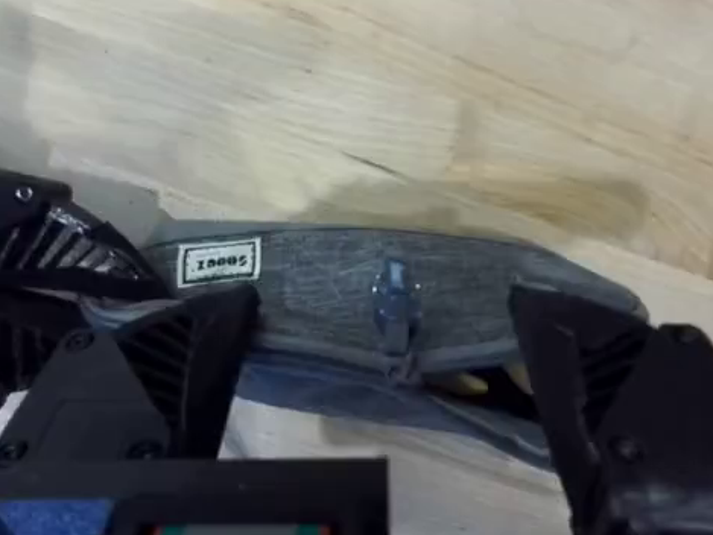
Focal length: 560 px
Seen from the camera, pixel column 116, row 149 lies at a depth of 0.287 m.
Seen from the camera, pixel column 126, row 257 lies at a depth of 0.224 m.
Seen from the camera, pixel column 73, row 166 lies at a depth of 0.288 m.
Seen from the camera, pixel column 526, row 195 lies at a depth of 0.282 m.
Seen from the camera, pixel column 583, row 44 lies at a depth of 0.278 m.
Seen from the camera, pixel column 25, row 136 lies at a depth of 0.288 m.
